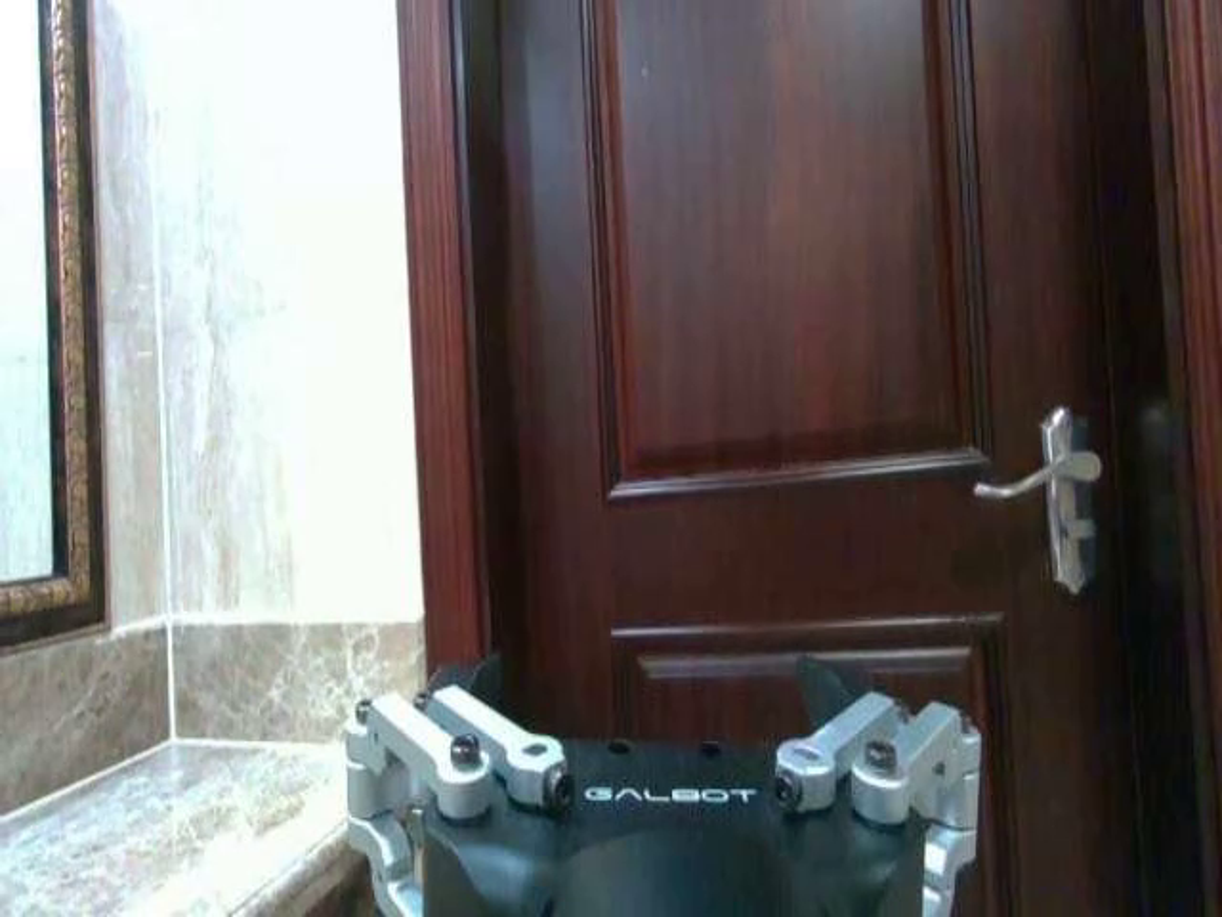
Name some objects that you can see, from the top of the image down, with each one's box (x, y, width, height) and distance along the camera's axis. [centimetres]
1. dark wooden door: [500, 0, 636, 915]; 70.8 cm
2. ornate framed mirror: [0, 0, 105, 648]; 67.0 cm
3. silver door handle: [974, 407, 130, 187]; 60.2 cm

